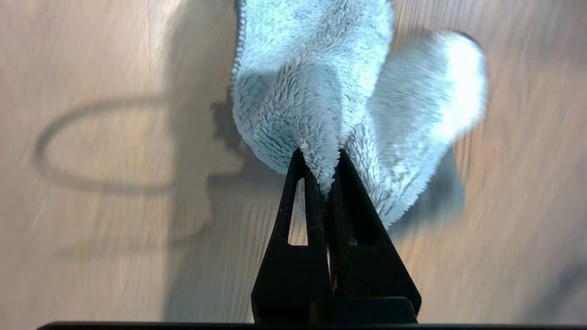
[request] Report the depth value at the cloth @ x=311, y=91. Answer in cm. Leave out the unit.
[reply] 13
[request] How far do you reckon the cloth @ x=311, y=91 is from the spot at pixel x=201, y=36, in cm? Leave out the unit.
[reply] 8
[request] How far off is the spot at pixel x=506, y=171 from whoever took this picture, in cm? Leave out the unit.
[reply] 23
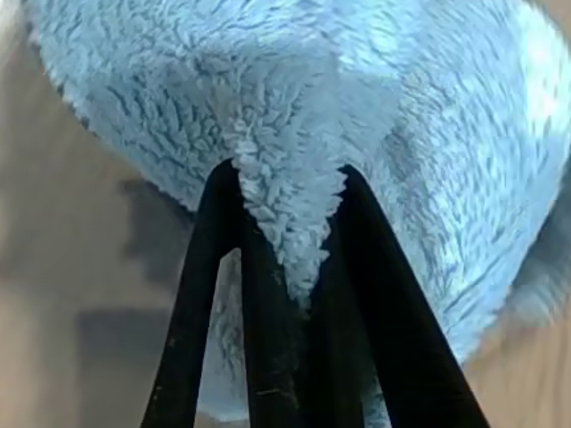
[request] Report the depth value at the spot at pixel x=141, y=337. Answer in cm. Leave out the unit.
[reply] 27
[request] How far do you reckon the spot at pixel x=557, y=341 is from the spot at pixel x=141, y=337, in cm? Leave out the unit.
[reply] 14
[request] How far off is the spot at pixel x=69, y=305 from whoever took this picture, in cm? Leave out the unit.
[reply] 26
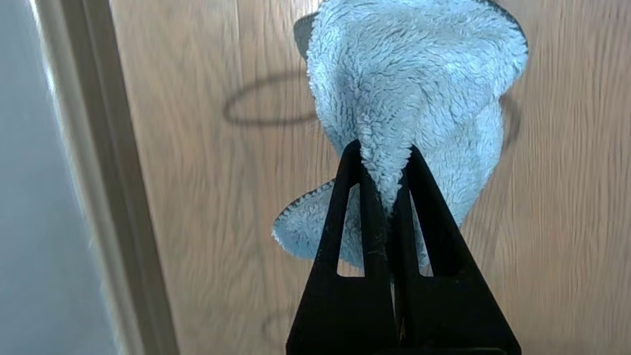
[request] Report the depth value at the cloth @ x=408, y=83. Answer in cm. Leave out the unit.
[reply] 12
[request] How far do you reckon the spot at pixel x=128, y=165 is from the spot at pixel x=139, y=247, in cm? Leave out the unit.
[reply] 10
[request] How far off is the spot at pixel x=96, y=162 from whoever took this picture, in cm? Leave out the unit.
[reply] 40
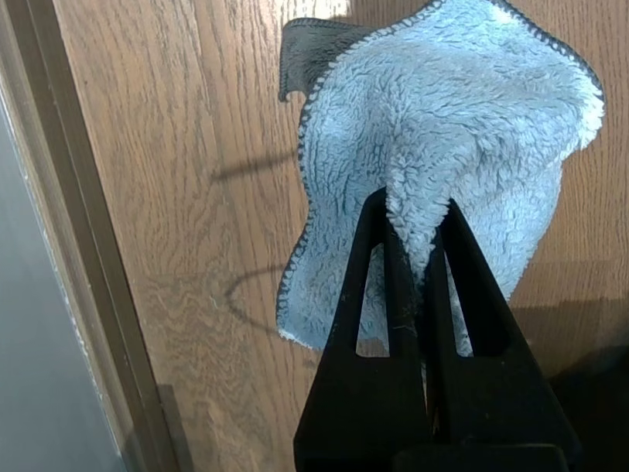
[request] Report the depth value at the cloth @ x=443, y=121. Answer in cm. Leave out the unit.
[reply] 13
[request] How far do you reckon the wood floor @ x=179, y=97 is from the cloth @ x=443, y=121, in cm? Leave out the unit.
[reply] 39
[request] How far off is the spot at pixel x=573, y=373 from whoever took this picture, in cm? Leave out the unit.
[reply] 56
